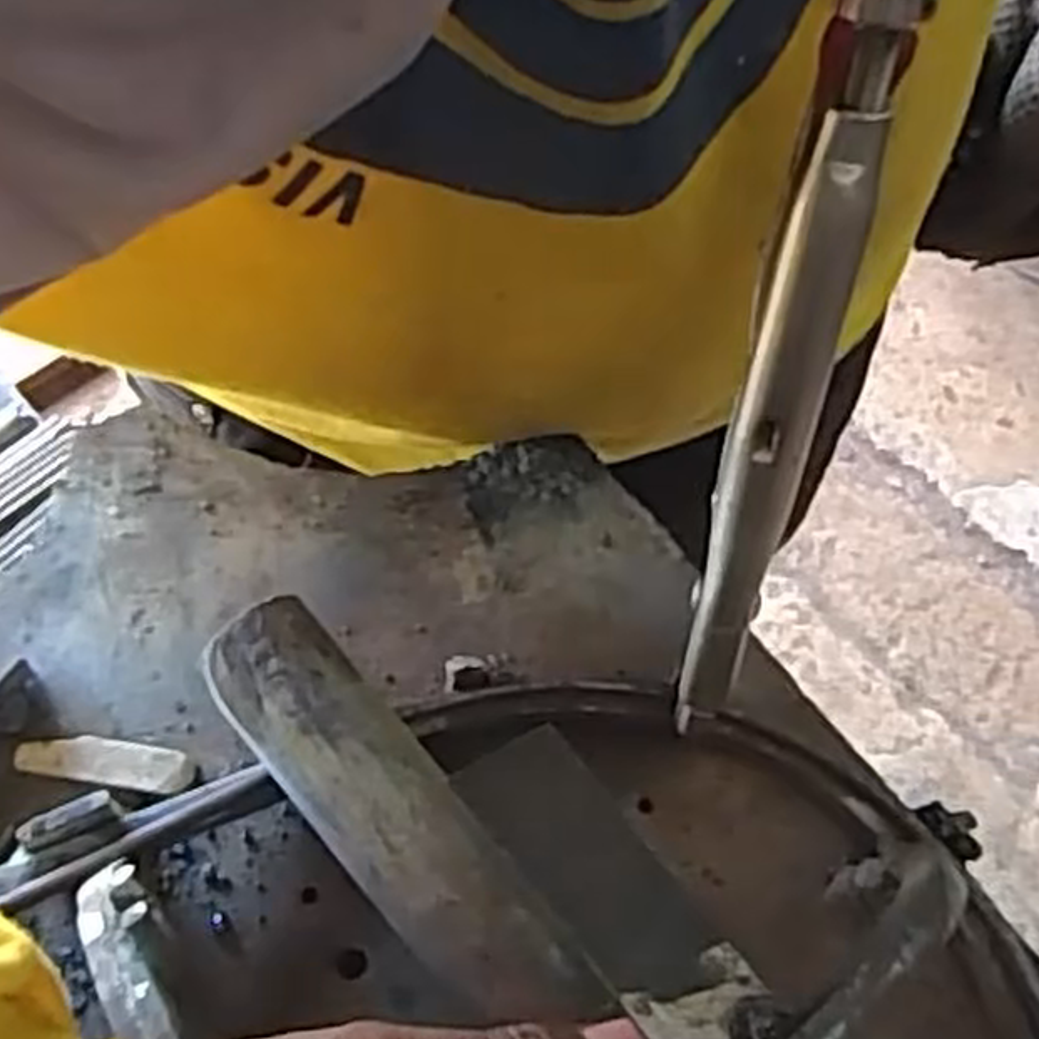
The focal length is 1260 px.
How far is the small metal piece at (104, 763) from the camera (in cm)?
33.8
